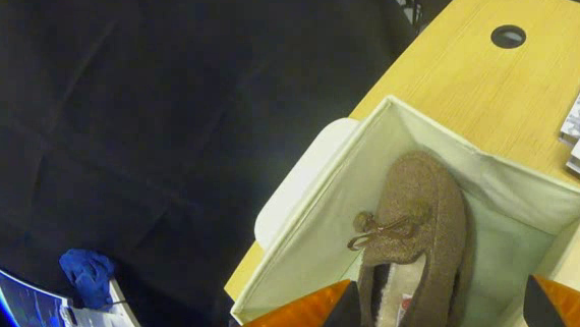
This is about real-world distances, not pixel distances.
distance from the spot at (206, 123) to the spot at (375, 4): 57.9cm
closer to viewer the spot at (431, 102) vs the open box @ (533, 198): the open box @ (533, 198)
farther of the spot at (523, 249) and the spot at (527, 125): the spot at (527, 125)
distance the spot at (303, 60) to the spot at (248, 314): 71.1cm
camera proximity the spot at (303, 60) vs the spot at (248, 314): the spot at (248, 314)
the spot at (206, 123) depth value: 81.9cm
